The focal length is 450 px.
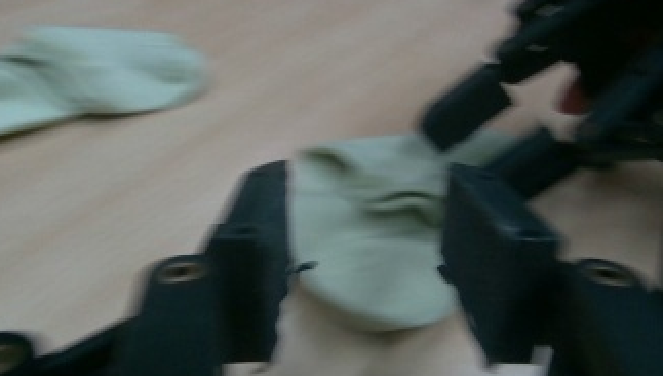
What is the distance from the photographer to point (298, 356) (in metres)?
0.15

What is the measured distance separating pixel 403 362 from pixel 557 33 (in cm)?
14.5

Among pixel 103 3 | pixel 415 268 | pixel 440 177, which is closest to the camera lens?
pixel 415 268

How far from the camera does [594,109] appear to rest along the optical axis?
14.5 cm

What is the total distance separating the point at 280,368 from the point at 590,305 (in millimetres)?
107

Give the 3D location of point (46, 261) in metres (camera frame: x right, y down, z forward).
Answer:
(-0.106, 0.027, 0.163)

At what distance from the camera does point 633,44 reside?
178mm

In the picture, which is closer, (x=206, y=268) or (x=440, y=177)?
(x=206, y=268)

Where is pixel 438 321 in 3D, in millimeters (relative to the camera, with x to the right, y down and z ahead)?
(39, 48, 162)

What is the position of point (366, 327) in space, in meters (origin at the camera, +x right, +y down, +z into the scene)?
(0.012, 0.049, 0.157)

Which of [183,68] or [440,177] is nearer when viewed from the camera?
[440,177]

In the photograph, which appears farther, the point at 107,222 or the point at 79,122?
the point at 79,122

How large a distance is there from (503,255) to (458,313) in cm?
10.0

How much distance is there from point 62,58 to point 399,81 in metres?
0.19

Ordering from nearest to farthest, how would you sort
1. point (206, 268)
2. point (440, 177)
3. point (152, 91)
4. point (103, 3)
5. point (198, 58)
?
point (206, 268), point (440, 177), point (152, 91), point (198, 58), point (103, 3)

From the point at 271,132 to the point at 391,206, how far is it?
0.08 m

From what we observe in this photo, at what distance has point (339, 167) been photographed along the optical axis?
0.21 meters

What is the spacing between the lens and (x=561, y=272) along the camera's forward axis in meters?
0.07

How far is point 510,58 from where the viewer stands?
197 mm

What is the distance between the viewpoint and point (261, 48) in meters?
0.29

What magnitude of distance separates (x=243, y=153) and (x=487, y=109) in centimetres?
11.6

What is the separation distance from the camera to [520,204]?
0.08m

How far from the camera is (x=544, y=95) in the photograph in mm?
291
